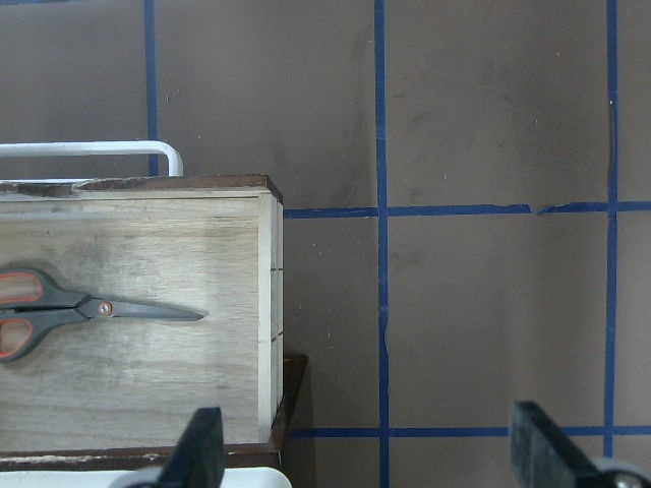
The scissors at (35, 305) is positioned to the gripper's left.
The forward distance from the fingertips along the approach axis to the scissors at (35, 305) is 23 cm.
